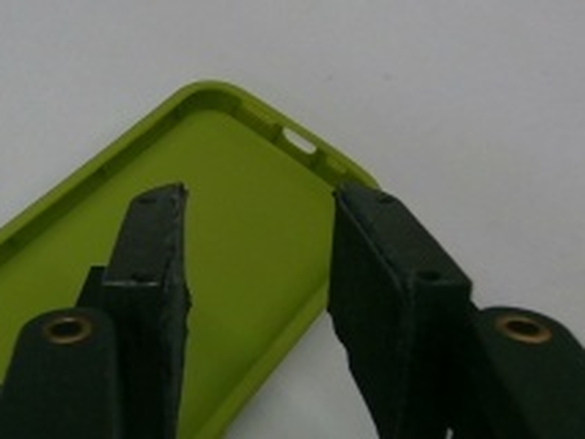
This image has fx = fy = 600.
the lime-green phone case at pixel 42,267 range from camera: 0.154 metres
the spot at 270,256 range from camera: 0.171 metres
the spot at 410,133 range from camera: 0.212 metres
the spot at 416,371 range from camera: 0.076 metres
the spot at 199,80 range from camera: 0.205 metres
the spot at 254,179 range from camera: 0.183 metres
